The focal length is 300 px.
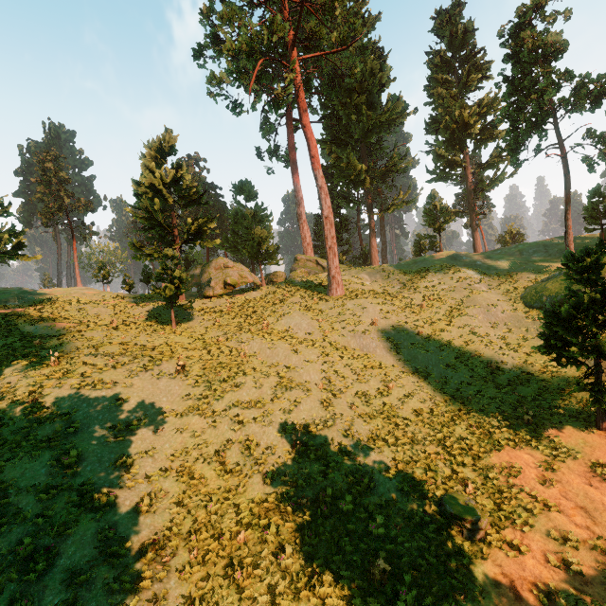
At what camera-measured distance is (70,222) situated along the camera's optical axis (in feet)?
182

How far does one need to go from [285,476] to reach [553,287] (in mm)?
25394

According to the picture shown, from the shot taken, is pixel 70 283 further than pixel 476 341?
Yes

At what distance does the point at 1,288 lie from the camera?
189 feet

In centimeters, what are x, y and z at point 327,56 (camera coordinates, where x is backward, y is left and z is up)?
(-3378, -269, 2750)

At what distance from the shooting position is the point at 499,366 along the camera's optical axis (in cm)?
2014

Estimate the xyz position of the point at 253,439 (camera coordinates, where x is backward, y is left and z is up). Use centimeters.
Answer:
(-1357, 223, -613)

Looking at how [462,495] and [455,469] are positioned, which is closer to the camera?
[462,495]

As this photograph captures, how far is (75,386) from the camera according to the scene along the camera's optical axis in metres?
14.4

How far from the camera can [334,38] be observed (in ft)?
97.2

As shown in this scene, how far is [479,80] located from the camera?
154ft

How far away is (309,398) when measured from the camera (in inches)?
646

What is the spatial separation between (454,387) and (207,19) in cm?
3938

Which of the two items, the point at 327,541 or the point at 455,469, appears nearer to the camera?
the point at 327,541

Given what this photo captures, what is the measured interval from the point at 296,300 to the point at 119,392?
17.8 metres

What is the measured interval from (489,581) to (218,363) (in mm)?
14957

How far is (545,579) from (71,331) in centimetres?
2574

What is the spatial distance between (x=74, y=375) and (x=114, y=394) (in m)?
2.49

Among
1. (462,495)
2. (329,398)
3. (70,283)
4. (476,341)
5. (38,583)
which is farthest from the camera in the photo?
(70,283)

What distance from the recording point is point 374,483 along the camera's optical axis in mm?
12148

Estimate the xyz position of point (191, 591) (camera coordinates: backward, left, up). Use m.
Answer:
(-8.52, 3.13, -8.11)

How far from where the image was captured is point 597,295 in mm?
12664

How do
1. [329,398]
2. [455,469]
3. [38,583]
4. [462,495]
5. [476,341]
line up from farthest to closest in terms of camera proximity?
[476,341], [329,398], [455,469], [462,495], [38,583]
